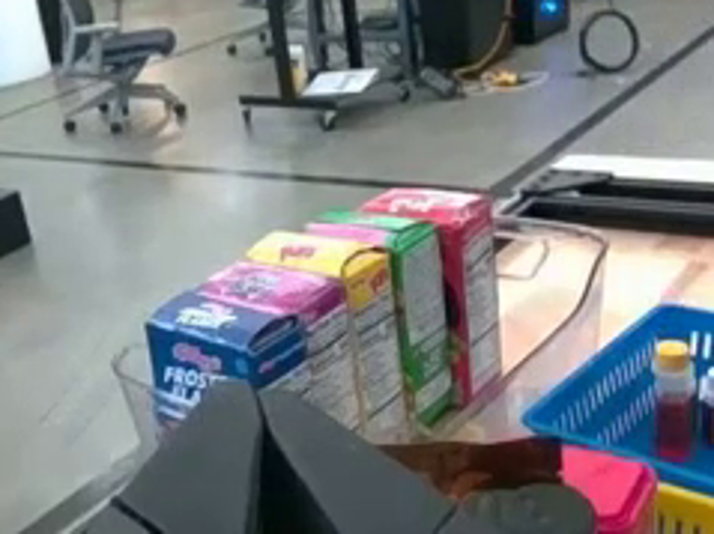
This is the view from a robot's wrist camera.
| camera-nearest of pixel (428, 463) and pixel (518, 275) | pixel (428, 463) |
| pixel (572, 246) range from camera (centimeters) | 79 |
| depth reading for pixel (156, 258) (centimeters) | 262 |
| pixel (156, 258) ↔ pixel (428, 463) distance (centimeters) | 233 |
